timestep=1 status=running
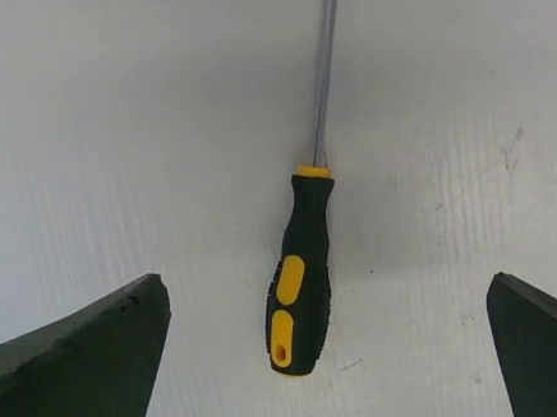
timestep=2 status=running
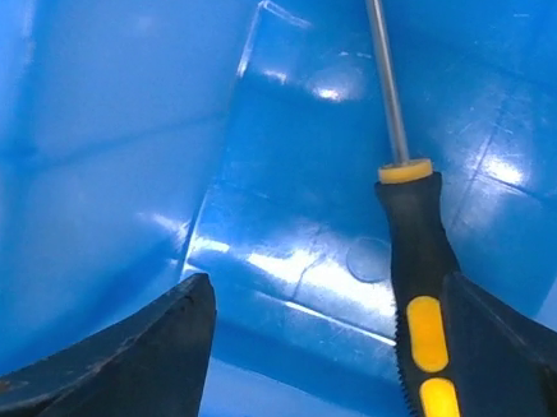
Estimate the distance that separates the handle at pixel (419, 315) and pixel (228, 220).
around 7.4 cm
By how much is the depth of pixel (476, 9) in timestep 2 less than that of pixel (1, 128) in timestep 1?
12.2 cm
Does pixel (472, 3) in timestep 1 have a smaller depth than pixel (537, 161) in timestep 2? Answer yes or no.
no
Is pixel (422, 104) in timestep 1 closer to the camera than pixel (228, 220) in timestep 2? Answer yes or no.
no
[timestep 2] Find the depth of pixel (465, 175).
around 17.8 cm
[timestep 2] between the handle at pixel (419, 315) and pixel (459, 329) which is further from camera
the handle at pixel (419, 315)
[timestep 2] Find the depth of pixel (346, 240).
around 19.1 cm
